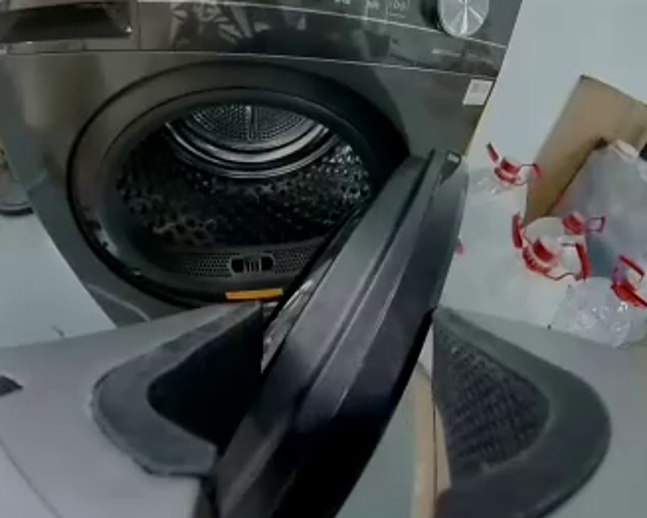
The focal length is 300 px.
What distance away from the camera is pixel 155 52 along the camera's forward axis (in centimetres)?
19.3

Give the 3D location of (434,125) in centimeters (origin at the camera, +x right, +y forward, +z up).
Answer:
(13.6, 32.1, 15.7)

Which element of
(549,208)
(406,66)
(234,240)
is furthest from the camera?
(549,208)

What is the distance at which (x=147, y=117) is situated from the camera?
25.0cm

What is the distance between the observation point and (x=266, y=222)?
54.4 centimetres

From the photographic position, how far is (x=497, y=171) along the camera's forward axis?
0.771 metres

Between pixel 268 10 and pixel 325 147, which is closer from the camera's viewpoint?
pixel 268 10

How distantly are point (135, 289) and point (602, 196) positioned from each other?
1495mm

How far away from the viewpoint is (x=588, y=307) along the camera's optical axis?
0.717m

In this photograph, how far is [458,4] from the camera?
7.35 inches

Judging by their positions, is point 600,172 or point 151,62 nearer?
point 151,62

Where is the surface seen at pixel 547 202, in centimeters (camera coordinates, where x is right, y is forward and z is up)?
(107.2, 120.7, 20.6)

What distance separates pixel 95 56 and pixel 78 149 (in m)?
0.111

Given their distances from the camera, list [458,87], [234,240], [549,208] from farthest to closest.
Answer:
[549,208]
[234,240]
[458,87]

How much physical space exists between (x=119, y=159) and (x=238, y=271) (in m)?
0.293

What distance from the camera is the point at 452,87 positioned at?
0.280 meters

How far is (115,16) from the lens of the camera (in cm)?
16.1

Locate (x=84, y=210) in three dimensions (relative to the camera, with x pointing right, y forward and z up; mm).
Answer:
(-303, 326, 41)

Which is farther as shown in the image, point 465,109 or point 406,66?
point 465,109

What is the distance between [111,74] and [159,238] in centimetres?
32.3

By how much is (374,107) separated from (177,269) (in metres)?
0.426

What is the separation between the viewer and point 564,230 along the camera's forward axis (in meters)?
0.836

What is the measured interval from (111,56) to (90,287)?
1.253ft
